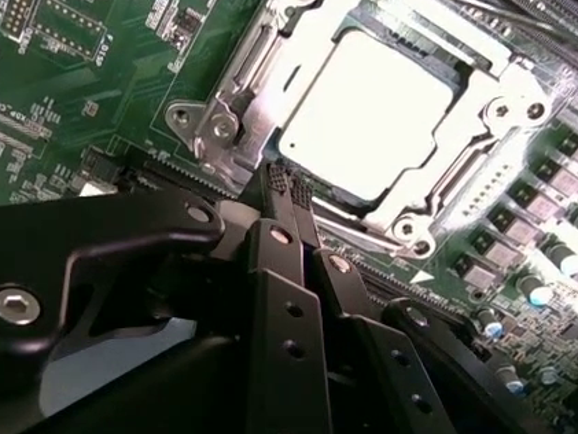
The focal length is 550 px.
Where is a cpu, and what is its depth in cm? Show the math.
Pixel: (383, 118)
Opposite edges: (330, 182), (408, 58)
Size in pixels = sqrt((408 - 330)^2 + (182 - 58)^2) = 146 px
True size: about 4.2 cm
Distance from the camera = focal length * true size / size in pixels = 550 * 4.2 / 146 = 15.8 cm
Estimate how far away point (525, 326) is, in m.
0.21
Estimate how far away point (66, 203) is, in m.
0.10
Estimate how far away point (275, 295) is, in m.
0.10
